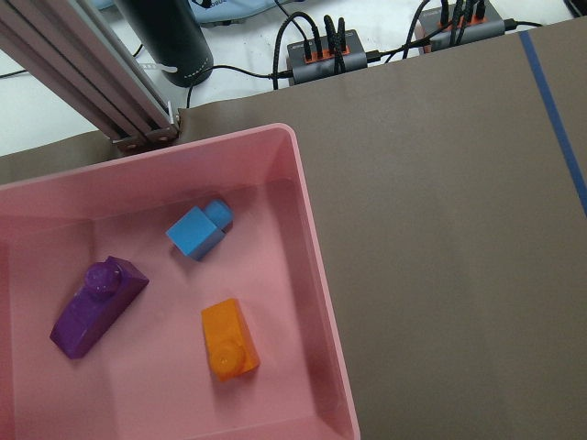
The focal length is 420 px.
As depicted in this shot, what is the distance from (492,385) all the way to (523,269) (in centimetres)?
10.7

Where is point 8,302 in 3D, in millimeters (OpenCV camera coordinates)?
(-285, 84, 421)

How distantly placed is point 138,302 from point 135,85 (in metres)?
0.202

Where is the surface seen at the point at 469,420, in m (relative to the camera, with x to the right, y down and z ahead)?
(0.149, 0.172, 0.362)

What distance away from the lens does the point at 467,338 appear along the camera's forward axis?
0.377m

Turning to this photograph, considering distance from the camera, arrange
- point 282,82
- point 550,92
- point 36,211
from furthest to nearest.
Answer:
point 282,82 > point 550,92 > point 36,211

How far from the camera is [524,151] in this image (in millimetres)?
413

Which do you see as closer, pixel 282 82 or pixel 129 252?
pixel 129 252

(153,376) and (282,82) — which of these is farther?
(282,82)

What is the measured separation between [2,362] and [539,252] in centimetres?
51.3

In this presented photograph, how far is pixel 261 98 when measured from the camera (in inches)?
17.78

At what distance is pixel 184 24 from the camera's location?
489 millimetres

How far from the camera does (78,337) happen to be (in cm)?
37.4

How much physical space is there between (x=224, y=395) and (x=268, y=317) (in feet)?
0.259

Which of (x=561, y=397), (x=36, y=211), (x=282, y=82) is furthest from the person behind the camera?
(x=282, y=82)

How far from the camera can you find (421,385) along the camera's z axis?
1.218 feet

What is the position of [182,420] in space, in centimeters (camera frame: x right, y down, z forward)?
(-10.1, 18.2, 38.1)

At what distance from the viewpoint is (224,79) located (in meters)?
0.580

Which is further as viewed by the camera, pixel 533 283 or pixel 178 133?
pixel 178 133

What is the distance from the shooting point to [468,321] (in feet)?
1.249

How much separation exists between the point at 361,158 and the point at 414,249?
10.4 cm

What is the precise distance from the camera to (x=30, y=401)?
39.8 cm

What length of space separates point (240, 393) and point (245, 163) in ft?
0.680
